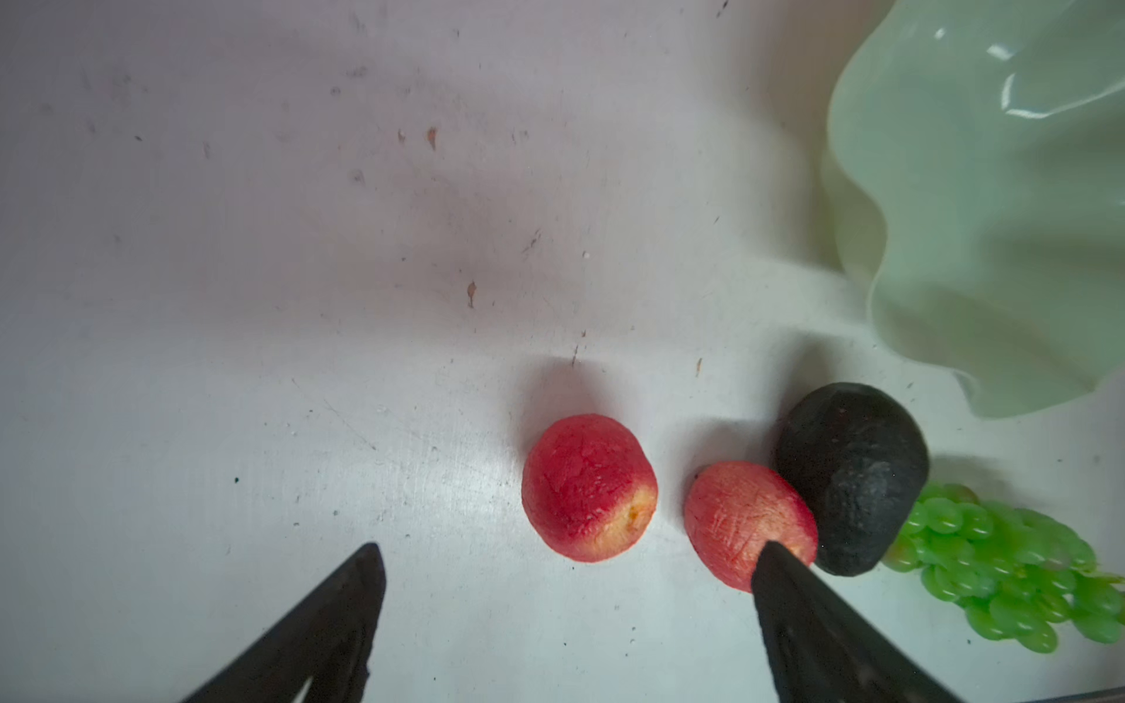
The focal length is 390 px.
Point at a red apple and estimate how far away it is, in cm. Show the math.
Position in the image: (587, 470)
Edge pixels: (528, 517), (646, 458)
Apparent size = sqrt((646 - 528)^2 + (517 - 458)^2) = 132 px
Actual size: about 5.1 cm
Depth = focal length * actual size / apparent size = 390 * 5.1 / 132 = 15.1 cm
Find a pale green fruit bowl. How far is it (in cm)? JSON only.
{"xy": [974, 159], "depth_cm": 22.6}
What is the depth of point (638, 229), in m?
0.192
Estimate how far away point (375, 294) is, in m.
0.170
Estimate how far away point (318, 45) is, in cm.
15.6
